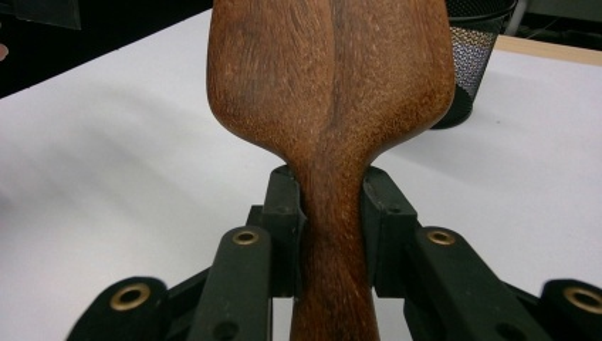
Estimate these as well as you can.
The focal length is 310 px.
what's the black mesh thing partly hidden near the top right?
it looks like a mesh pen holder or a similar small container.
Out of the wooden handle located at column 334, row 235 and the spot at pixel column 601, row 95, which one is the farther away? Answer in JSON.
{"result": "spot at pixel column 601, row 95"}
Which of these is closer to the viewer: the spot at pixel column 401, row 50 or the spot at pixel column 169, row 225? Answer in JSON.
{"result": "spot at pixel column 401, row 50"}
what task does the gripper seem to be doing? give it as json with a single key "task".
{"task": "holding a wooden utensil by its handle"}
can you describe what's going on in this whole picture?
a dark two-jawed gripper is closed around the narrow part of a brown wooden utensil with a wide, flat end. behind it is a white tabletop with a black mesh container near the top right. there's also a dark area in the top left corner.
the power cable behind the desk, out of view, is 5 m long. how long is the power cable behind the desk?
the power cable is 5 m long.
